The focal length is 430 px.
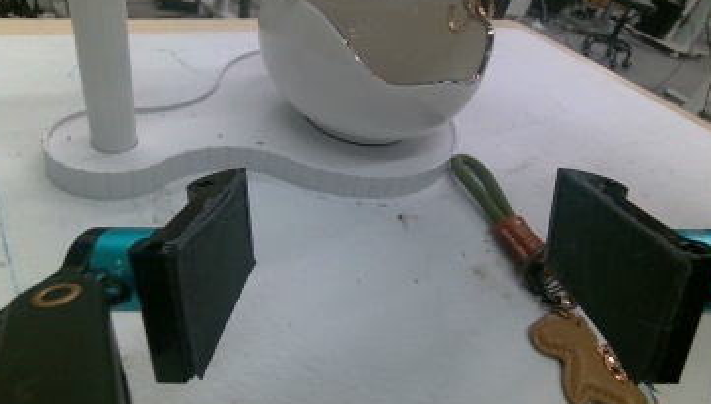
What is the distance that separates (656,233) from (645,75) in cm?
382.0

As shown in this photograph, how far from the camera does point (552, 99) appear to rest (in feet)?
1.48

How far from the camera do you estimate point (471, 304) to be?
207mm

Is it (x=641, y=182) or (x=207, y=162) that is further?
(x=641, y=182)

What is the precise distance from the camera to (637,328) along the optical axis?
0.255 ft

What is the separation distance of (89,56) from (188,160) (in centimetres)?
6.4

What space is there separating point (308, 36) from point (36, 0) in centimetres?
194.6

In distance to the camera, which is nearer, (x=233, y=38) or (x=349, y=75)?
(x=349, y=75)

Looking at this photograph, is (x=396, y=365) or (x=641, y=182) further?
(x=641, y=182)

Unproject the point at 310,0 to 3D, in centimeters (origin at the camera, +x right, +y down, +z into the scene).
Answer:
(-2.1, -9.4, 19.7)

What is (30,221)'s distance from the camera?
18.2 cm

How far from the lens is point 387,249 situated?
22.1cm

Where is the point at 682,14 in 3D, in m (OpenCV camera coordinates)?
(2.699, -1.546, 3.415)

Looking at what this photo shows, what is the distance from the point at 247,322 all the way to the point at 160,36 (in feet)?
0.89

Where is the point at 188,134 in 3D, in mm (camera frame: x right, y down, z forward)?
(-90, -36, 231)

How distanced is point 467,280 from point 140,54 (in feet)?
0.90

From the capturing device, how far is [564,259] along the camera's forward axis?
0.10 metres

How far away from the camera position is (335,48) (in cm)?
20.0

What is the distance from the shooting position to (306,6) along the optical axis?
19.9cm

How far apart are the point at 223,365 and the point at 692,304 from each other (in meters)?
0.14

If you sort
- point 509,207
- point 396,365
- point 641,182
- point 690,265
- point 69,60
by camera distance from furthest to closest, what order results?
point 641,182
point 69,60
point 509,207
point 396,365
point 690,265

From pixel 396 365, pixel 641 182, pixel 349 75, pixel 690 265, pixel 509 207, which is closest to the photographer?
pixel 690 265

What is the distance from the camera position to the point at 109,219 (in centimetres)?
19.2
